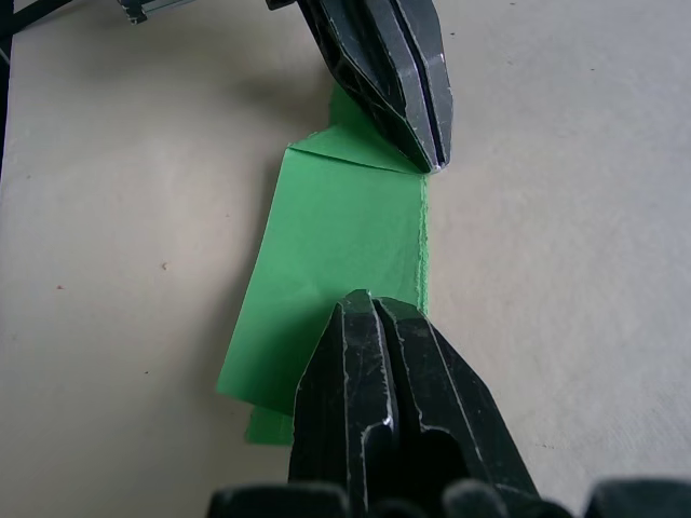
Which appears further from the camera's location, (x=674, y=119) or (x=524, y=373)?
(x=674, y=119)

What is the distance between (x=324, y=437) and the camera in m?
0.06

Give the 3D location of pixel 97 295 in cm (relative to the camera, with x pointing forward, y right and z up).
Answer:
(11.6, -6.9, -1.1)

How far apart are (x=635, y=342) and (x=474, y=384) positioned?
2.29 inches

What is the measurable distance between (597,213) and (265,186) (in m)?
0.10

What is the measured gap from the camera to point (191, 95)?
14.8 centimetres

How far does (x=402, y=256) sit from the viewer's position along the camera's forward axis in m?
0.11

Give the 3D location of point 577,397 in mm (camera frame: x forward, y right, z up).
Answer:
(95, 53, -32)

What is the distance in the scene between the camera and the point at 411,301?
10.7 centimetres

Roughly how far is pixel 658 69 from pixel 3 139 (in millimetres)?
229

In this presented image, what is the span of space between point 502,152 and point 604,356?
0.06 metres

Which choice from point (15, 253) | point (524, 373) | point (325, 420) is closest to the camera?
point (325, 420)

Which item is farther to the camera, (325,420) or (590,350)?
(590,350)

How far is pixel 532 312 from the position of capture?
0.10 m

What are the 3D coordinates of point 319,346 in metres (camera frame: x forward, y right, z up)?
(0.076, -0.005, -0.016)

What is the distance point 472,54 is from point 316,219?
88 mm

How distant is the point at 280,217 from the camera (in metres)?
0.12

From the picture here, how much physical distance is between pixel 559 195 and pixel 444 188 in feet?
0.11

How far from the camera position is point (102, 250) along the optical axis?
12.3 centimetres

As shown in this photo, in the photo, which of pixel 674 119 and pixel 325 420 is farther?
pixel 674 119

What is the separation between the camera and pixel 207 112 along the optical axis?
0.14 metres

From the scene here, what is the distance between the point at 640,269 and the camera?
0.11m

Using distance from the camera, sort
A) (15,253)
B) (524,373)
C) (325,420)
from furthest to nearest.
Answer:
(15,253)
(524,373)
(325,420)
